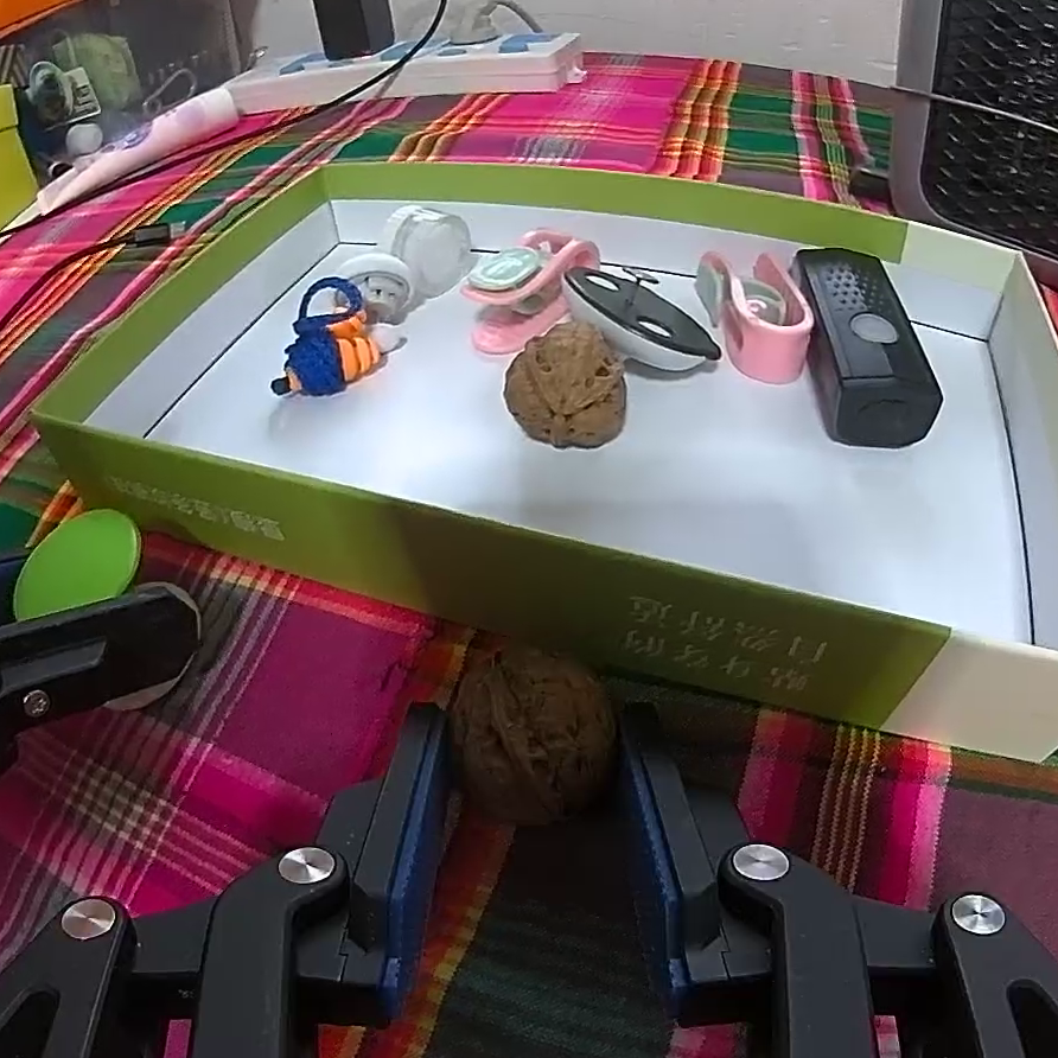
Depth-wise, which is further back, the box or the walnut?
the walnut
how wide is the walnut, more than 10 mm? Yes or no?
yes
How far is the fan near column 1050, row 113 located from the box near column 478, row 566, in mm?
242 mm
